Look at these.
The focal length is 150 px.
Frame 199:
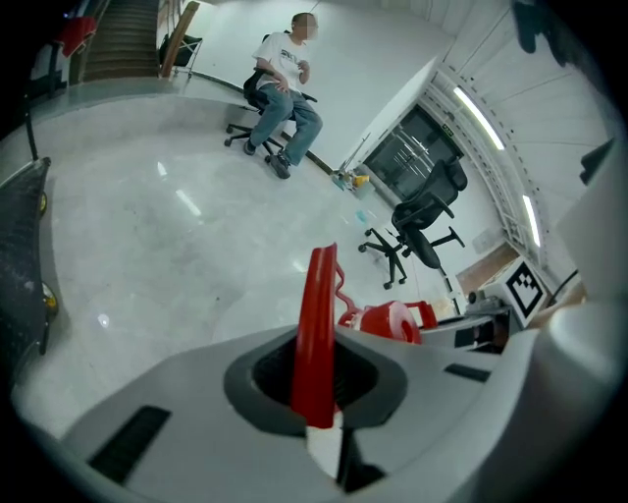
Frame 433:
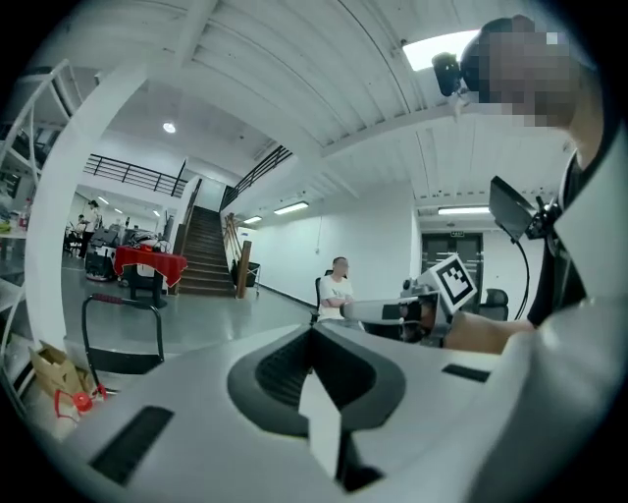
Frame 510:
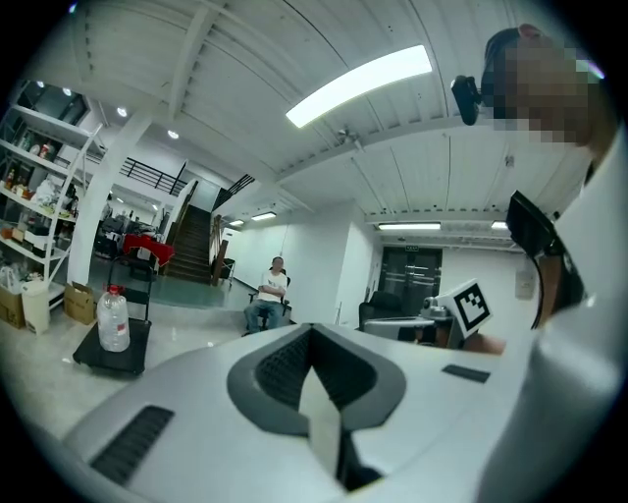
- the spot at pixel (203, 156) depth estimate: 17.9 feet
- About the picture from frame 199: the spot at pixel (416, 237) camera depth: 3.3 feet
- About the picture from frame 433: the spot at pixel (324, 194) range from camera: 11.0 feet
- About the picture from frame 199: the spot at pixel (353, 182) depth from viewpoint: 7.4 feet
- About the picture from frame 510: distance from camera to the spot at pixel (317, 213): 11.5 feet
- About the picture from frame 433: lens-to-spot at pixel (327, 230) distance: 10.8 feet
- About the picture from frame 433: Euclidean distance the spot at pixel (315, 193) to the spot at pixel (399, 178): 6.1 feet
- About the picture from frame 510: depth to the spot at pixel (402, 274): 14.2 feet
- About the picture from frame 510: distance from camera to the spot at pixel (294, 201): 12.1 feet
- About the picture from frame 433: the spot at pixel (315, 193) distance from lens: 11.1 feet
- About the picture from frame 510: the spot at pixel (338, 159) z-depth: 5.6 feet
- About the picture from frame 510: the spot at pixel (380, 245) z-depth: 15.2 feet
